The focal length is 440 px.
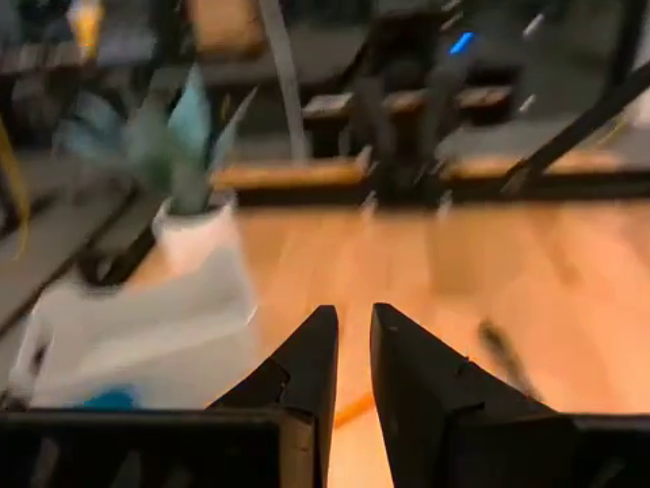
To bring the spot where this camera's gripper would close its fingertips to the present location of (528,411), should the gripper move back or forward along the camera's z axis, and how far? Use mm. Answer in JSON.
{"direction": "back", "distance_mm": 53}

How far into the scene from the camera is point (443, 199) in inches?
24.74

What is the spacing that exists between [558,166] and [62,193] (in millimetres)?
3233

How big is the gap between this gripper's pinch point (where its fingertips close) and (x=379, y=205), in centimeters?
56.2

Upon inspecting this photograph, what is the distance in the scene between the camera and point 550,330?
423 millimetres

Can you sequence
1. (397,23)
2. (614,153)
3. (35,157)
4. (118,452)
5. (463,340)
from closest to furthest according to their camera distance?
(118,452)
(397,23)
(463,340)
(614,153)
(35,157)

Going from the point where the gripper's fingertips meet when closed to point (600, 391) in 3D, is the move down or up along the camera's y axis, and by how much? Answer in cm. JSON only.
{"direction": "down", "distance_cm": 10.1}

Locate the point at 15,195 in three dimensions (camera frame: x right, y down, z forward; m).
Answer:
(-1.936, -0.300, 2.678)

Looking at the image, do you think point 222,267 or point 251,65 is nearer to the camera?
point 222,267

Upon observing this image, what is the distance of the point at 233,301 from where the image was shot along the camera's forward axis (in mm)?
476

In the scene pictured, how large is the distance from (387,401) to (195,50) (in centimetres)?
118.8

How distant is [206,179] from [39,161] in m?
3.31

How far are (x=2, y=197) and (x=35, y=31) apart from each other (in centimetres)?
109.3

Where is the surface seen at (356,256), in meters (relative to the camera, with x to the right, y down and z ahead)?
(0.040, 0.017, 0.558)

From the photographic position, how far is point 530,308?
1.480 feet

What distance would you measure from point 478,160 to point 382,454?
0.52m

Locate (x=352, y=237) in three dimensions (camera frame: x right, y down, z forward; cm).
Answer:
(3.7, -0.8, 59.7)

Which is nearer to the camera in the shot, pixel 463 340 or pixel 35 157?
pixel 463 340

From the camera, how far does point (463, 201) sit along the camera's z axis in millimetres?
646

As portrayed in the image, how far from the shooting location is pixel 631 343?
400 millimetres

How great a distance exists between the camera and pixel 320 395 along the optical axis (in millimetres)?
62

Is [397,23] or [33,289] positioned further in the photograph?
[33,289]

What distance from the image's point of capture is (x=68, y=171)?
10.375ft

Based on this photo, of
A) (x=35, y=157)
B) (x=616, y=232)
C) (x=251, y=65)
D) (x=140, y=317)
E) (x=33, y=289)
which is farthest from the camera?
(x=35, y=157)

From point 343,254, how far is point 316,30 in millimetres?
730

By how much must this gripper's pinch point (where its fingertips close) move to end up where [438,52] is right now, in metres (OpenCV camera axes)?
(0.087, -0.181, 0.261)

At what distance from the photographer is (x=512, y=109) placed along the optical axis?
0.39 m
